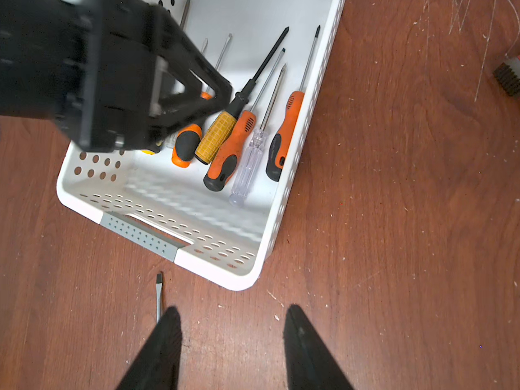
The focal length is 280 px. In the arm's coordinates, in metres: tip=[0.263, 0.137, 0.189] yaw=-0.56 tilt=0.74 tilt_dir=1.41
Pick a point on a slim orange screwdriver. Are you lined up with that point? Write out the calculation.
Slim orange screwdriver: pixel (277, 155)
Spot straight below the gripper: (296, 259)
Gap right in the picture: about -0.009 m
Gap up in the picture: about 0.086 m
Picture right, in the arm's axes = (cos(yaw), sin(yaw)) = (cos(-0.56), sin(-0.56)) = (0.847, -0.531)
Picture up, in the arm's axes = (-sin(yaw), cos(yaw)) = (0.531, 0.847)
Move = gap right * picture right + gap up * picture up = -0.009 * (0.847, -0.531) + 0.086 * (0.531, 0.847) = (0.038, 0.078) m
Goal = tip + move = (0.263, 0.137) + (0.038, 0.078) = (0.301, 0.215) m
Distance to move = sqrt(0.038^2 + 0.078^2) = 0.087 m
Lined up (within 0.02 m)? 0.087 >= 0.02, so no
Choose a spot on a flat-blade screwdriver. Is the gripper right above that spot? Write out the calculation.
Flat-blade screwdriver: pixel (249, 166)
Spot straight below the gripper: (296, 259)
Gap right in the picture: about -0.044 m
Gap up in the picture: about 0.085 m
Picture right, in the arm's axes = (cos(yaw), sin(yaw)) = (cos(-0.56), sin(-0.56)) = (0.847, -0.531)
Picture up, in the arm's axes = (-sin(yaw), cos(yaw)) = (0.531, 0.847)
Move = gap right * picture right + gap up * picture up = -0.044 * (0.847, -0.531) + 0.085 * (0.531, 0.847) = (0.008, 0.095) m
Goal = tip + move = (0.263, 0.137) + (0.008, 0.095) = (0.271, 0.232) m
Distance to move = sqrt(0.008^2 + 0.095^2) = 0.095 m
Lined up (within 0.02 m)? 0.095 >= 0.02, so no
